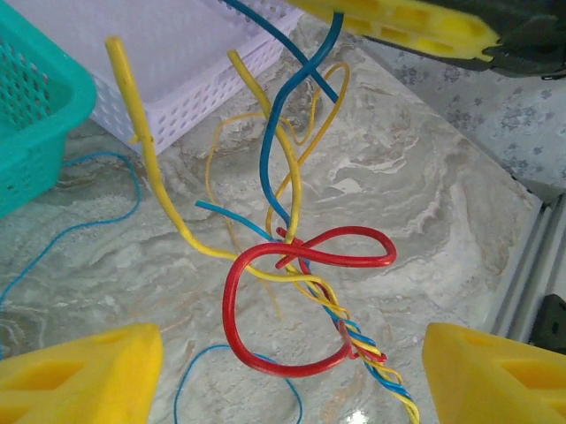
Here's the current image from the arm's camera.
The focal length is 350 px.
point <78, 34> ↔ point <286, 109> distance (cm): 23.9
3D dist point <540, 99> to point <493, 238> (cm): 22.7
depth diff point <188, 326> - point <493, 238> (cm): -15.3
